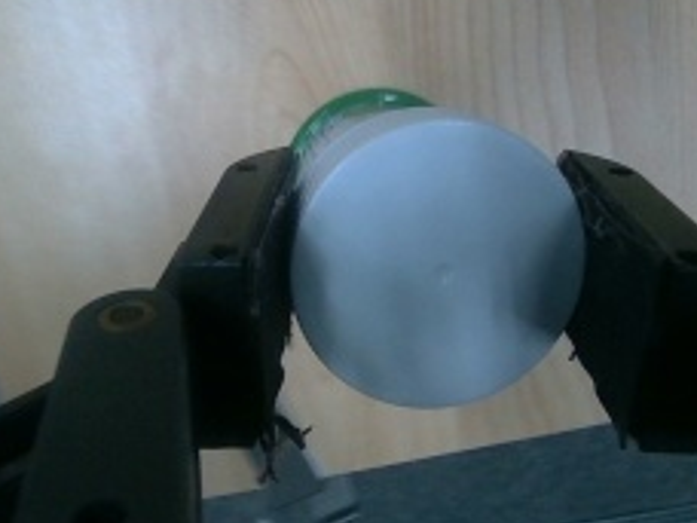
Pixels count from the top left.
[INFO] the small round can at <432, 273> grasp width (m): 0.038
